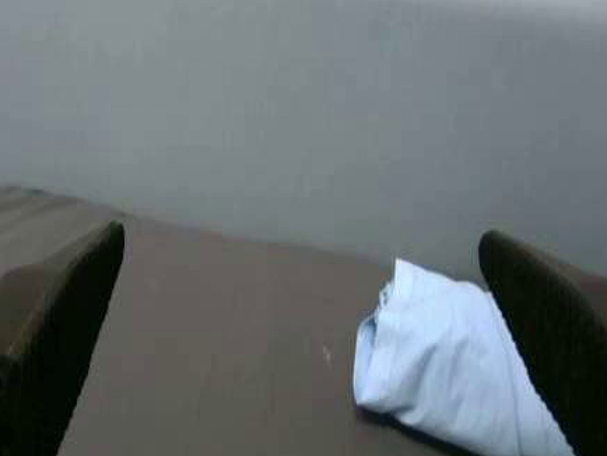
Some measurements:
<question>From the camera, how far is point (139,244), in mm?</question>
<answer>~721 mm</answer>
<question>Pick the nearer of point (252,111) and point (211,374).</question>
<answer>Point (211,374)</answer>
<question>depth from camera for point (493,388)
(in mm)</question>
<answer>~445 mm</answer>
<question>Give me the range from the camera to point (445,199). (in mm)</question>
<answer>~800 mm</answer>
